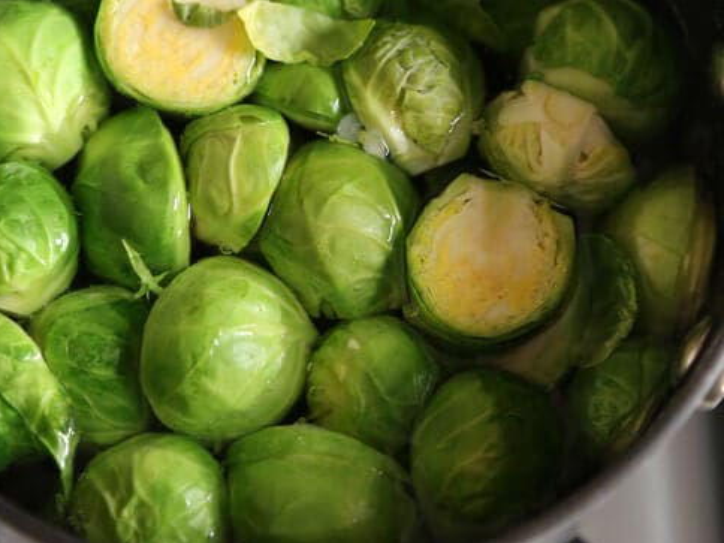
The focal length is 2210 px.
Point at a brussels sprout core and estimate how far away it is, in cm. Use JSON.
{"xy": [488, 261], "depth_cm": 42.4}
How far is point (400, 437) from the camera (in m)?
0.428
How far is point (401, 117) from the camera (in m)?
0.438
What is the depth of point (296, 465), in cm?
41.6
